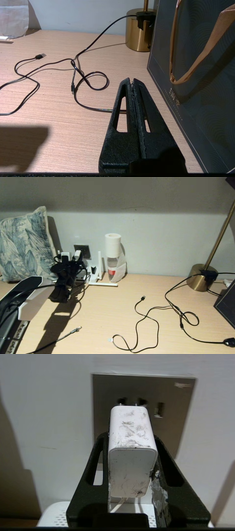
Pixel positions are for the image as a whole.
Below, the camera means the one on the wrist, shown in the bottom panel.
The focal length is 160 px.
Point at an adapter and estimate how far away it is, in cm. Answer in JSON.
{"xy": [130, 452], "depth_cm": 9.2}
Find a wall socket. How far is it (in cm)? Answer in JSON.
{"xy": [173, 415], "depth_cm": 15.0}
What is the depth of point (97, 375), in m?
0.137
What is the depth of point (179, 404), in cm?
14.5
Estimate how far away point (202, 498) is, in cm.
20.2
